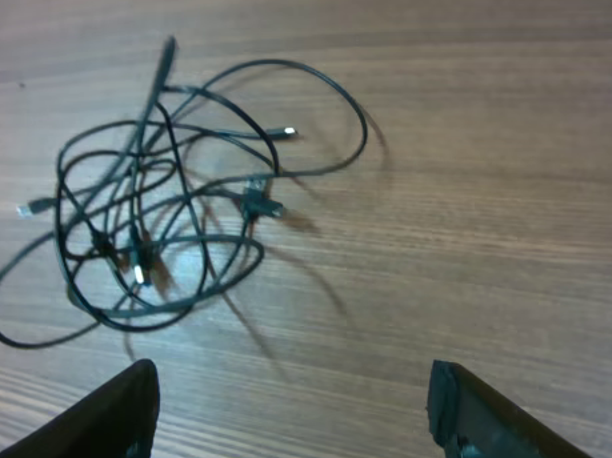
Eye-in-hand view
Is the gap between the camera and pixel (355, 396) smaller than 0.6 m? yes
Pixel (39, 289) vs pixel (564, 105), which is nearer the lens? pixel (564, 105)
How far off is pixel (324, 229) from whoever took this picture? 0.293 m
Pixel (592, 37) is how far from the camera? 0.283 m
How far away from the viewer does pixel (178, 189) sit? 0.329 m
